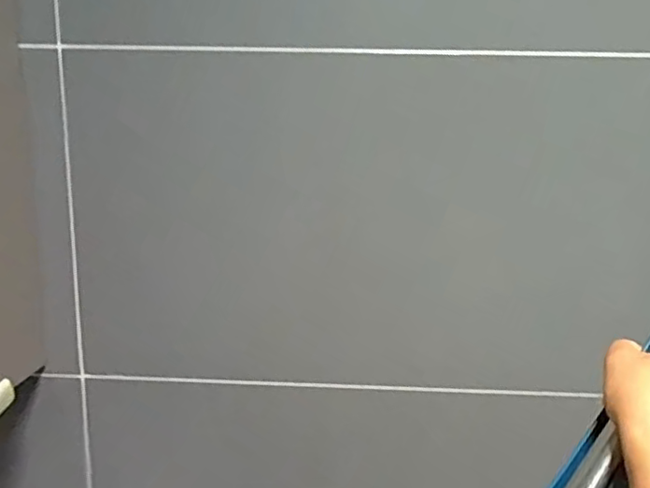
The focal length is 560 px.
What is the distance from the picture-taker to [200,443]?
839 millimetres

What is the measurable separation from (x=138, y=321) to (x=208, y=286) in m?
0.100

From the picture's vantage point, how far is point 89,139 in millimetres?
676

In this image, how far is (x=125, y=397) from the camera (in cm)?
77.0

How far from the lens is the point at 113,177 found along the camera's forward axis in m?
0.690

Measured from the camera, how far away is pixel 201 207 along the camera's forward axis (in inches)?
27.98

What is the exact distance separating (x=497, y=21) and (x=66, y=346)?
25.40 inches

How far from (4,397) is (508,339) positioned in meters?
0.568

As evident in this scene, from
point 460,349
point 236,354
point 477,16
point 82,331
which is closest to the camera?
point 477,16

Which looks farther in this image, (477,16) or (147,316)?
(147,316)

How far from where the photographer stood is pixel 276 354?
2.634ft

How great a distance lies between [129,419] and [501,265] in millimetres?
541

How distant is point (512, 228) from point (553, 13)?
0.237 meters

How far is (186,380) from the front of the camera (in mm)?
793

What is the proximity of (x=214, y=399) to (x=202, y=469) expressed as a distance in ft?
0.379

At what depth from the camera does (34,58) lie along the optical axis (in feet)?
2.159

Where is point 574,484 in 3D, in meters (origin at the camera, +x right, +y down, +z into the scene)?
(0.154, 0.148, 0.342)

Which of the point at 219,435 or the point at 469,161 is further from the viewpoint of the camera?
the point at 219,435

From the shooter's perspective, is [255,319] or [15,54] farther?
[255,319]

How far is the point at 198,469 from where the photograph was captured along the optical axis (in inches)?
33.32

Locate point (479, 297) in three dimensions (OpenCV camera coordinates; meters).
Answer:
(0.179, 0.062, 0.644)

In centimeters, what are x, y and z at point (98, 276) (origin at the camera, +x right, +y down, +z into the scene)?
(-28.8, 4.1, 72.3)

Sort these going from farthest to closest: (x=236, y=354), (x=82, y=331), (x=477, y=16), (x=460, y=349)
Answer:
(x=236, y=354)
(x=82, y=331)
(x=460, y=349)
(x=477, y=16)
